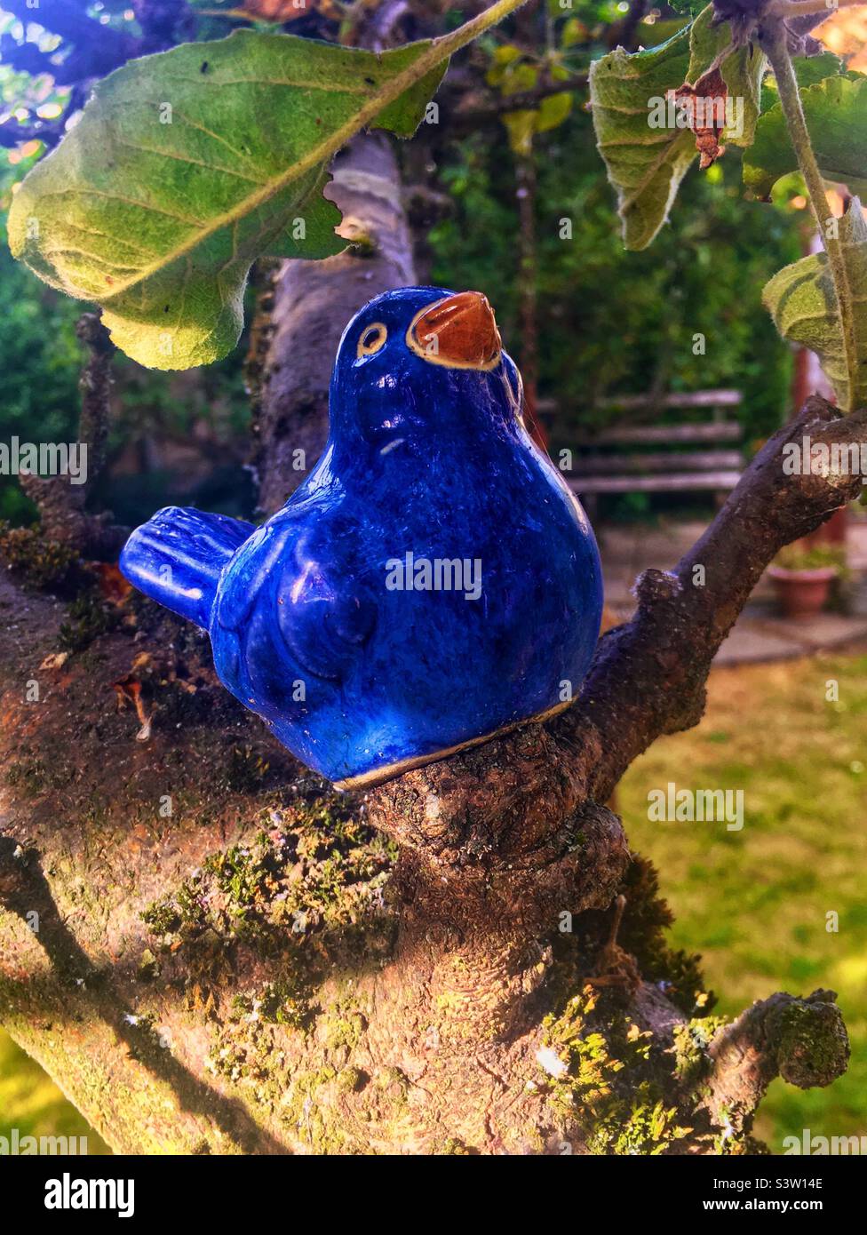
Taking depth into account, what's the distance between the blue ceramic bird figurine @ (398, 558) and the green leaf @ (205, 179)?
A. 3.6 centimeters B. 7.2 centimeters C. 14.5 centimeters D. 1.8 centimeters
B

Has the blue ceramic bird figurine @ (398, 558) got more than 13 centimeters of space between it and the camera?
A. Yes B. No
A

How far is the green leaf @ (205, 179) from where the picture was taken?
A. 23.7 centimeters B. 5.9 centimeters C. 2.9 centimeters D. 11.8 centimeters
A

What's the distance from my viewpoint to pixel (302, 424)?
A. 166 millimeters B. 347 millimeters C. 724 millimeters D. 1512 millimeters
B

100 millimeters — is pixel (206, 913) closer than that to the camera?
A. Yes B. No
B

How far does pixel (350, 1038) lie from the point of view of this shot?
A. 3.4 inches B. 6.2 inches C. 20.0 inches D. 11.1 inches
D

